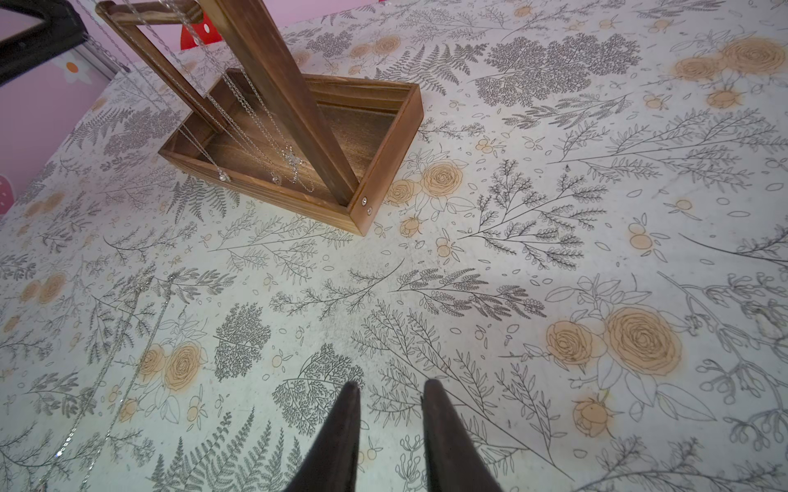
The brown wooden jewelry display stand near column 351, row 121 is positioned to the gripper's left.
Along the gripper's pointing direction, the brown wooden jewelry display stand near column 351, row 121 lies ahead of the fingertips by 295 mm.
